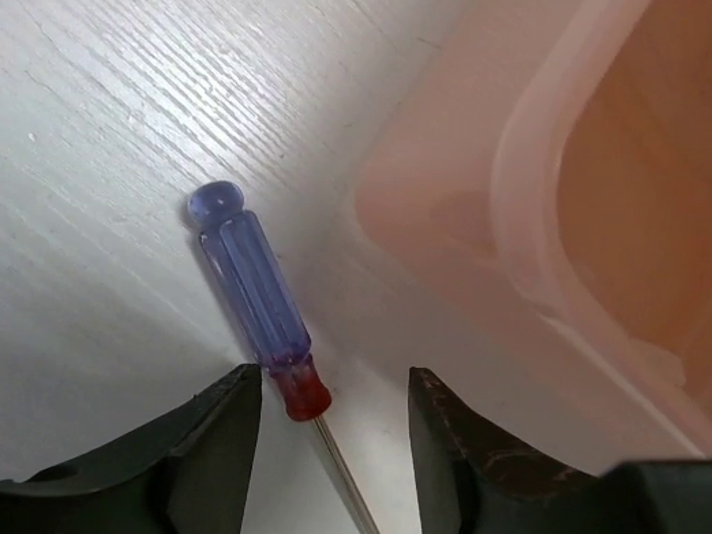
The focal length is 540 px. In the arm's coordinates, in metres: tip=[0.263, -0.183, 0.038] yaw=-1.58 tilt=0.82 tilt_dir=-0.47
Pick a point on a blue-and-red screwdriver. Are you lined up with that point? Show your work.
Blue-and-red screwdriver: at (235, 247)
Where the gripper would land if it went straight down: (315, 366)
Offset right in the image ≈ -0.022 m
Offset up in the image ≈ 0.036 m
Image right, in the arm's axes = (cos(yaw), sin(yaw)) = (cos(-1.58), sin(-1.58)) = (-0.009, -1.000)
Image up, in the arm's axes = (-sin(yaw), cos(yaw)) = (1.000, -0.009)
Move = offset right · image right + offset up · image up = -0.022 · (-0.009, -1.000) + 0.036 · (1.000, -0.009) = (0.036, 0.022) m
Goal = tip + move = (0.263, -0.183) + (0.036, 0.022) = (0.299, -0.161) m
Length of the move = √(0.036² + 0.022²) = 0.042 m
Lined up (within 0.02 m)? 0.042 ≥ 0.02, so no
